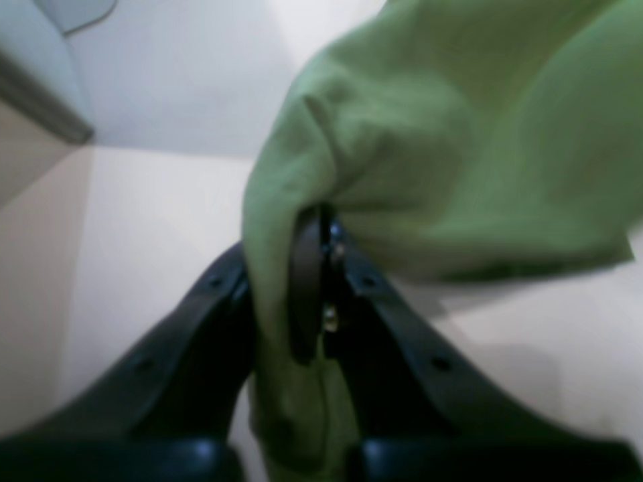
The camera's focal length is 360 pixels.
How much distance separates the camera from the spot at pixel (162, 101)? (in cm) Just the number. 29.6
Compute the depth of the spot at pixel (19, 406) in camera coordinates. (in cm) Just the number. 25.3
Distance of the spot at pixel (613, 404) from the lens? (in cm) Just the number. 24.1
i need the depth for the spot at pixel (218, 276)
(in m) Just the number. 0.091
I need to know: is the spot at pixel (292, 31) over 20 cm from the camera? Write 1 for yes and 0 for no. 1
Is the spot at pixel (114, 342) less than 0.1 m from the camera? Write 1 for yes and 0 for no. 0
